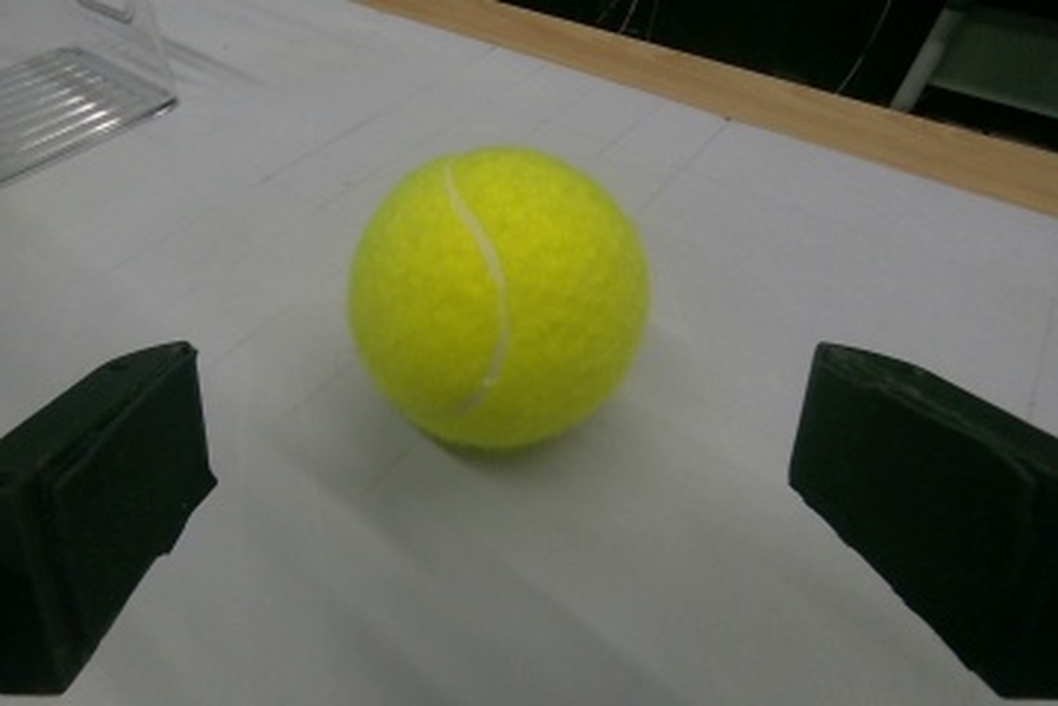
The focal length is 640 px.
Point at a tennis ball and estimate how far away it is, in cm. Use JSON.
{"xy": [501, 295], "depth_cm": 11.5}
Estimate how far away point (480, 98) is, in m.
0.28
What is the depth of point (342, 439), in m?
0.16
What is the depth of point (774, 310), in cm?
18.9
